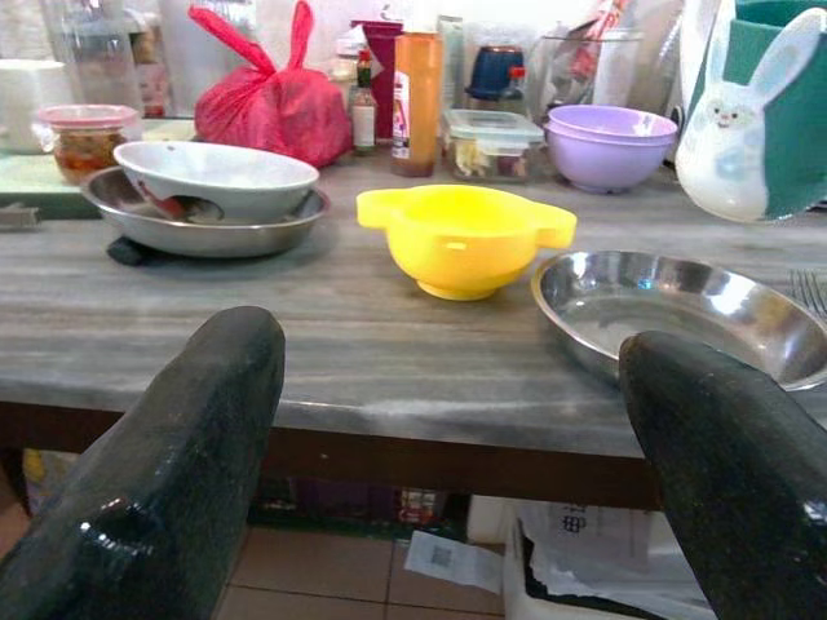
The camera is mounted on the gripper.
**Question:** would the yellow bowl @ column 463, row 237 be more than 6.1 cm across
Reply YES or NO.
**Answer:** YES

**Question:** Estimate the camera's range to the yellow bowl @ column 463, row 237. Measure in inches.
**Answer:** 12.4

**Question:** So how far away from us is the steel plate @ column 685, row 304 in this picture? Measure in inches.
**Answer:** 13.7

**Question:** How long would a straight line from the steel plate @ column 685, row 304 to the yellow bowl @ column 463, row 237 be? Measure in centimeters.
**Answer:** 15.9

